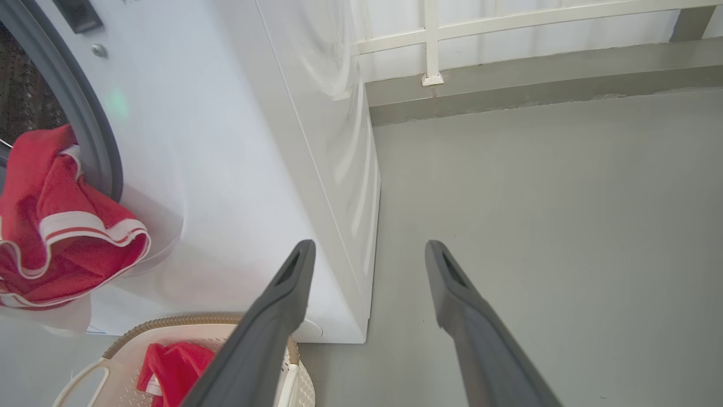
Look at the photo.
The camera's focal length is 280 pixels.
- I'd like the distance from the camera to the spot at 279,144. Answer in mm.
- It's roughly 193 millimeters from the lens.
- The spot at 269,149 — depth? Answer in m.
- 0.190 meters or so.
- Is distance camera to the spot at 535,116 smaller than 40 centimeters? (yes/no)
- No.
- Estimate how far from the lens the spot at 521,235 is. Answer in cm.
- About 52.1 centimeters from the camera.
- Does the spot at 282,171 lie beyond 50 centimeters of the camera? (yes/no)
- No.
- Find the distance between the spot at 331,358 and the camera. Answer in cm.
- Approximately 42.7 centimeters.
